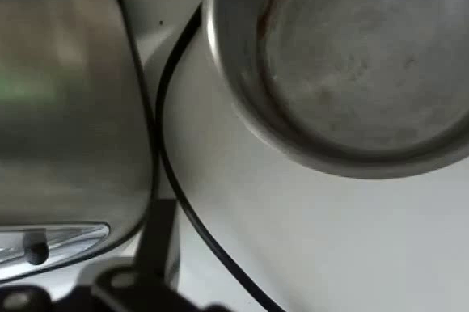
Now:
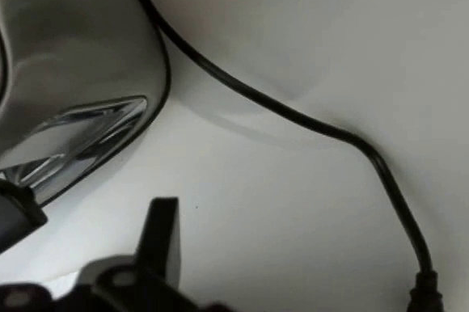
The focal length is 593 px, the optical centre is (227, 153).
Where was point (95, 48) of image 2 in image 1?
[35, 171]
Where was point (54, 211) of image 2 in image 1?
hidden
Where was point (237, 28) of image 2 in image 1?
[239, 185]
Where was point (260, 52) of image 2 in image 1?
[253, 216]
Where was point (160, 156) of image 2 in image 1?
hidden
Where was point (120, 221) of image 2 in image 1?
out of view
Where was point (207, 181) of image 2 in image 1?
out of view
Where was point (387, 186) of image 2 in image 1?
out of view
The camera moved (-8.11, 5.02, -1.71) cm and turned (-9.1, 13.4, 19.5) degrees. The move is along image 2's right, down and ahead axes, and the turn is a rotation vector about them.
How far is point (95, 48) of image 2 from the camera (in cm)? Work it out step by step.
Same point in image 1: (35, 171)
Lens distortion: small
With the camera's turn undone = (35, 171) rotated by (9.1, -13.4, -19.5) degrees = (-128, 170)
Parallax in x = -128 − 95 = -223 px
Pixels from centre = -128 − 227 = -355 px
Depth = (focal length × move right − pixels from centre × move ahead) / parallax = (593 × (-8.11) − (-355) × (-1.71)) / (-223) = (-4809.23 − 607.05) / (-223) = -5416.28 / (-223) = 24.3 cm
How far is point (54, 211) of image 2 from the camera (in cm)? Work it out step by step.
Same point in image 1: hidden, so can't triangulate
Depth ≈ 37.4 cm
